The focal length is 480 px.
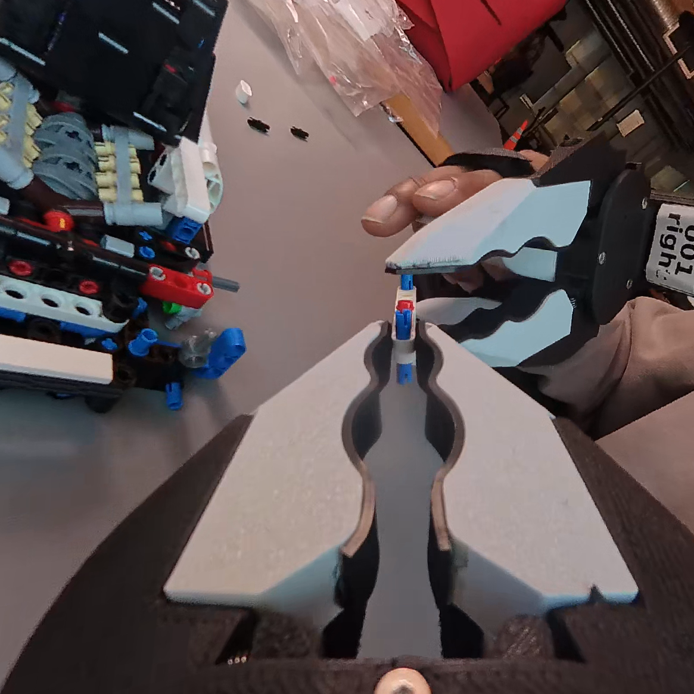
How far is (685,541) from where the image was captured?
64 mm

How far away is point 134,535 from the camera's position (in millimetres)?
75

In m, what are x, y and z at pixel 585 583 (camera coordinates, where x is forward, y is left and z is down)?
(0.060, -0.033, 0.033)

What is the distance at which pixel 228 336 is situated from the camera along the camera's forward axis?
0.18 meters

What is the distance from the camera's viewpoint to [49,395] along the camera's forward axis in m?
0.15

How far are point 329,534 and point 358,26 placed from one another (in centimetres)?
53.2

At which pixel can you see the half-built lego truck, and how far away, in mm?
(39, 147), 165 mm

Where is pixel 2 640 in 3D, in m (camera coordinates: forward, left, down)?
(0.112, 0.074, 0.065)

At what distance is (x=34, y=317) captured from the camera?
0.473 ft

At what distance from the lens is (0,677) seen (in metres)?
0.11

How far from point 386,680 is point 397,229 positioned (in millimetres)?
165

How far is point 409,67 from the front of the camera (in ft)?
1.79

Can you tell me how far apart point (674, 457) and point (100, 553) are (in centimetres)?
32.1

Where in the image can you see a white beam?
[405,354]

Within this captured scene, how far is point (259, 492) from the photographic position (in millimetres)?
80
